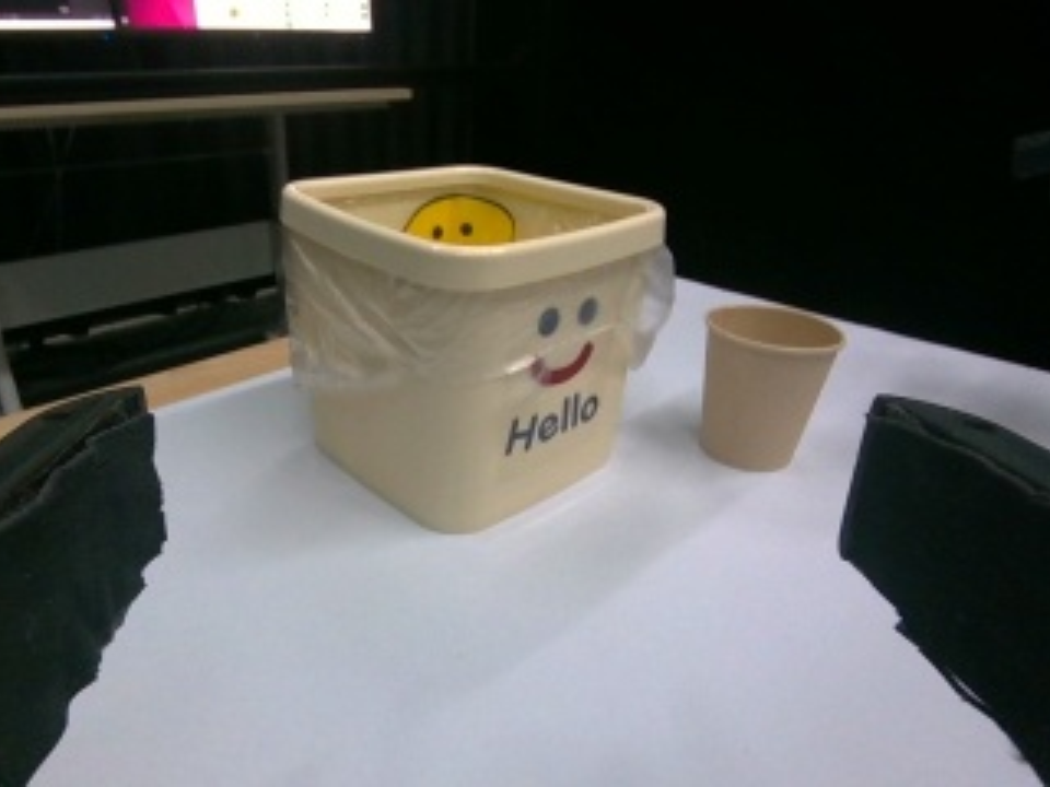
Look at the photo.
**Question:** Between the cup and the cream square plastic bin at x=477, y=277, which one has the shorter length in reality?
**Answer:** cup

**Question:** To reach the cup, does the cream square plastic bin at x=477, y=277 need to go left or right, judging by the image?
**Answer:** right

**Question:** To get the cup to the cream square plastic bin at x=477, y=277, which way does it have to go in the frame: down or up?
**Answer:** up

